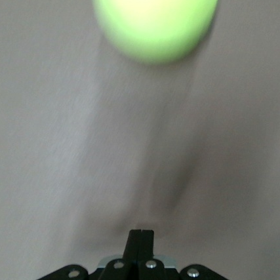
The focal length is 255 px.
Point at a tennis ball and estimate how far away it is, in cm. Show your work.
Location: (155, 22)
Edges: (100, 26), (209, 26)
Size in pixels = 209 - 100 = 109 px
Actual size ≈ 7.0 cm
Distance from the camera = focal length × actual size / size in pixels = 255 × 7.0 / 109 = 16.4 cm
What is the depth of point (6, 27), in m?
0.157
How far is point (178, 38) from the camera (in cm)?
15.6
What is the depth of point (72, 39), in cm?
16.0
